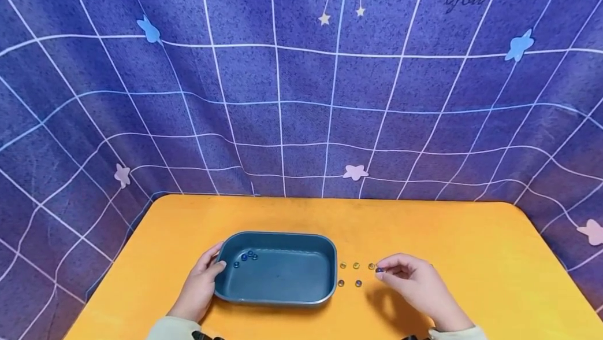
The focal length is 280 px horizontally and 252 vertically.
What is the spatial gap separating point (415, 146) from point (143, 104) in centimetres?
57.8

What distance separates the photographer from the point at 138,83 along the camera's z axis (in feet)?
1.802

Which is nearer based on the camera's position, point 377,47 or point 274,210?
point 377,47

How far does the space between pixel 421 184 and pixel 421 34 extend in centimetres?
40.2

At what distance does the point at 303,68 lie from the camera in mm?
495

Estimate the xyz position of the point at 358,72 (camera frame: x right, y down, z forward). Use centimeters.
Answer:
(9.7, -18.3, 47.7)

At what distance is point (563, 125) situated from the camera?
0.562 meters

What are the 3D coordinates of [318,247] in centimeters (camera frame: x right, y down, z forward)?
(3.9, 19.5, 61.2)

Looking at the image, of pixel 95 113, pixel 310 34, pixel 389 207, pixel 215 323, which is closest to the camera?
pixel 310 34

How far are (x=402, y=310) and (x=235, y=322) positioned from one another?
0.321 m

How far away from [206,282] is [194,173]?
34.1 cm

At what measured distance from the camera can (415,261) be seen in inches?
17.47

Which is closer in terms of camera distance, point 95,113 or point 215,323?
point 215,323

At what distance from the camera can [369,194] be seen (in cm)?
74.9

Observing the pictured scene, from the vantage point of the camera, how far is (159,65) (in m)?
0.528

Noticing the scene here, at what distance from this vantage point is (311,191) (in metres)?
0.741

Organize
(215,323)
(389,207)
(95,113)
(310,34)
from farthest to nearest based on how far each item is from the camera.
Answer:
(389,207)
(95,113)
(215,323)
(310,34)

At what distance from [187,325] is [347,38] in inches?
22.32

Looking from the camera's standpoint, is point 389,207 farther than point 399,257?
Yes

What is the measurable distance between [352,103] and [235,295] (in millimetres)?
479

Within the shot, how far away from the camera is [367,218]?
0.704 meters

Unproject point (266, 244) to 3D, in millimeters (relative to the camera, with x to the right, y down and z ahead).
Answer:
(-81, 190, 626)

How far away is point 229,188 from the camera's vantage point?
2.476 feet
